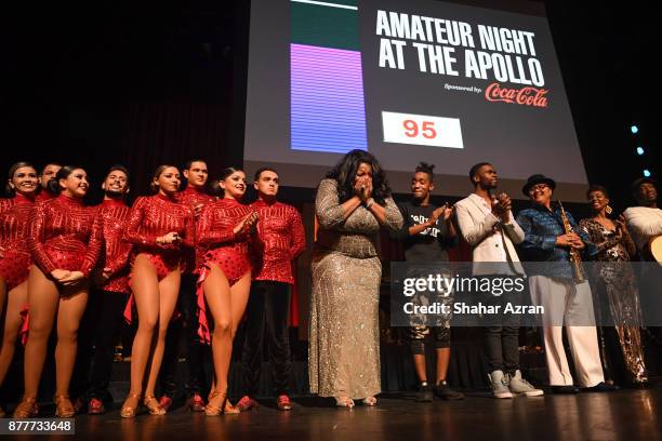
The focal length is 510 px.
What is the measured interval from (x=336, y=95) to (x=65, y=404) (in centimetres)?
329

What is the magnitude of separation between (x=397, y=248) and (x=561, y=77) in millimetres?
2983

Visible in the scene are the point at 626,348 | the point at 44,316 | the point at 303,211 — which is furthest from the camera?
the point at 303,211

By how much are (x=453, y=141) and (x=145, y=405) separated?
3480mm

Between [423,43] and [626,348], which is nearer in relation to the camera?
[626,348]

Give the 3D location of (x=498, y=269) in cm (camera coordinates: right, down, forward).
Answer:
(107, 32, 324)

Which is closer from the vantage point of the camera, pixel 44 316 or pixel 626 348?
pixel 44 316

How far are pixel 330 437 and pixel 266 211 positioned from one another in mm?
1680

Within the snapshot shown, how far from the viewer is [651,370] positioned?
450 centimetres

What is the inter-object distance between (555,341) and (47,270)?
3.08 meters

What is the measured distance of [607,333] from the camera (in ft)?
12.1

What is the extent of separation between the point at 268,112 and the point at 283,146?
0.34 meters

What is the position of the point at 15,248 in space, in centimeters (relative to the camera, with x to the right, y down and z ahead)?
(-188, 16, 300)

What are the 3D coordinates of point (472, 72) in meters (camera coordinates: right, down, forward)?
(1.45, -1.52, 5.19)

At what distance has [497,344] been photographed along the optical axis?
3.13 metres

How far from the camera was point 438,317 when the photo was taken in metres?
3.12

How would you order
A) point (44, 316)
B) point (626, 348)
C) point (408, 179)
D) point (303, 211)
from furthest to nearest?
point (303, 211) > point (408, 179) > point (626, 348) > point (44, 316)

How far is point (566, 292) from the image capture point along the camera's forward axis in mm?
3367

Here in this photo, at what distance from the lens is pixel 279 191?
178 inches

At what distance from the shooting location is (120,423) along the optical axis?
2354 millimetres

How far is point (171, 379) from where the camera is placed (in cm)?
321

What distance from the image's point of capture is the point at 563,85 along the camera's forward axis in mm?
5473

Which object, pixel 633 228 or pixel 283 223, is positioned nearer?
pixel 283 223
